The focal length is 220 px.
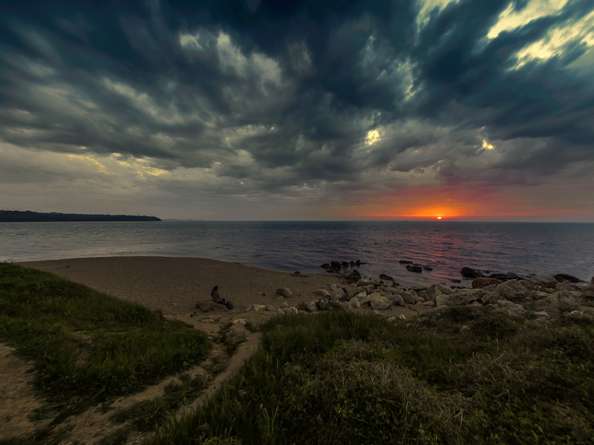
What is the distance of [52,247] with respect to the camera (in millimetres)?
45783

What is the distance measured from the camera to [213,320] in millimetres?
10943

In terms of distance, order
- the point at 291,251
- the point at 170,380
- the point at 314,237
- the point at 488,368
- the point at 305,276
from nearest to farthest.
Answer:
the point at 488,368, the point at 170,380, the point at 305,276, the point at 291,251, the point at 314,237

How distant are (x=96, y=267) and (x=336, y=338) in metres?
33.0

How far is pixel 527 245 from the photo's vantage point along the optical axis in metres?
51.4

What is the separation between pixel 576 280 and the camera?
2251 centimetres

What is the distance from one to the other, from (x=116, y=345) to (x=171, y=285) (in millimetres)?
16143

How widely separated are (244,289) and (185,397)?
15965 millimetres

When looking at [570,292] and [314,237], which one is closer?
[570,292]

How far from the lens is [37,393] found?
14.2 feet

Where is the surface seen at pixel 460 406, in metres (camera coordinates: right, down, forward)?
(2.48, 2.79, 3.16)

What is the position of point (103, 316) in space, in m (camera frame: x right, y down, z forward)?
(-6.34, 3.18, 7.81)

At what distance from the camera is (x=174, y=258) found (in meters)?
34.3

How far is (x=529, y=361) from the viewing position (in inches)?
155

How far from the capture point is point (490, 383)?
3.67m

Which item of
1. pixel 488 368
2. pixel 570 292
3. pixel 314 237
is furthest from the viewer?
pixel 314 237

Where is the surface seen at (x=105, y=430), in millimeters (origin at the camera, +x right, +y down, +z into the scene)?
(-2999, 3339, 3723)

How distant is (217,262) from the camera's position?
3278 cm

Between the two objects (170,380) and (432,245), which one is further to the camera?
(432,245)

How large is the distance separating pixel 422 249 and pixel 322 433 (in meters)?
54.5

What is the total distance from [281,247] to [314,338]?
1794 inches

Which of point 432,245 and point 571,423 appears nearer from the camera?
point 571,423

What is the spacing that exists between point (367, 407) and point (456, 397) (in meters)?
1.60
